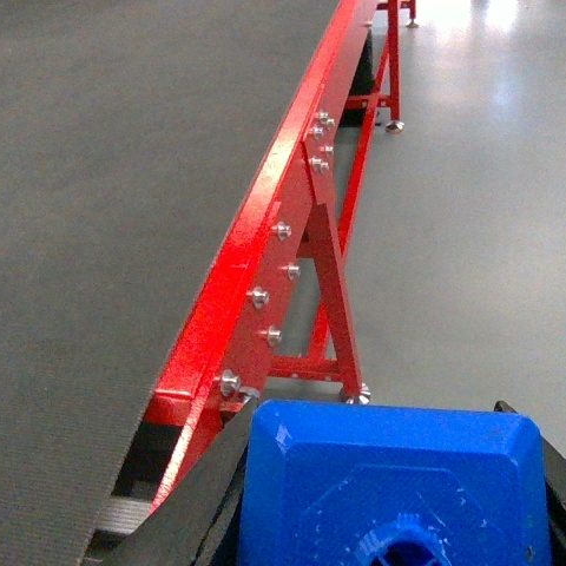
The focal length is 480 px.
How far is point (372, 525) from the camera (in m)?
0.065
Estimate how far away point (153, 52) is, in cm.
79.8
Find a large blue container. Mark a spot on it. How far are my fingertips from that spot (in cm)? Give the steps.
Where the fingertips would meet: at (380, 401), depth ≈ 10.0 cm
Large blue container: at (354, 486), depth ≈ 6.6 cm
Ahead = object depth - fingertip depth = 6.6 - 10.0 = -3.4 cm
Right of the fingertips ≈ -0.7 cm
Down from the fingertips ≈ 0.4 cm
Straight-line distance = √(ahead² + right² + down²) = √((-3.4)² + (-0.7)² + 0.4²) = 3.5 cm
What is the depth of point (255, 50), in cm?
75.3
